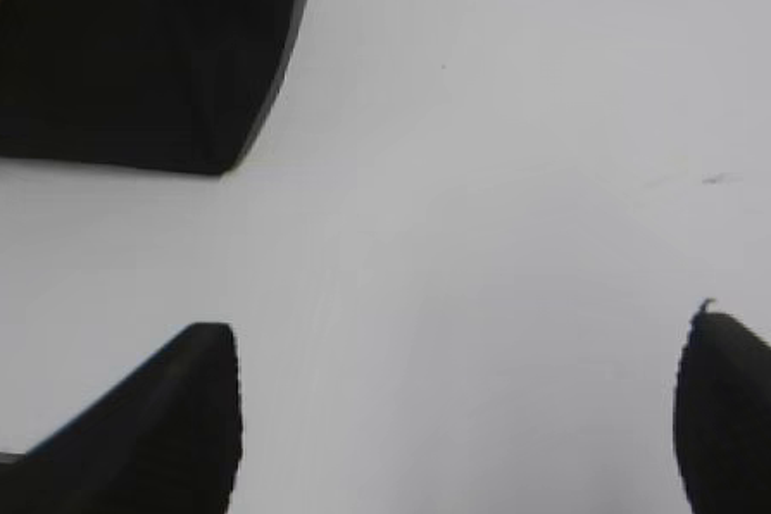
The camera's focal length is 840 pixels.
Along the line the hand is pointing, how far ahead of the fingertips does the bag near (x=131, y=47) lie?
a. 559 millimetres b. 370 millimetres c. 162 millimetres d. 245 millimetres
d
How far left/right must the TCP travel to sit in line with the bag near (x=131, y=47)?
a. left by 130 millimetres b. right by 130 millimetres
a
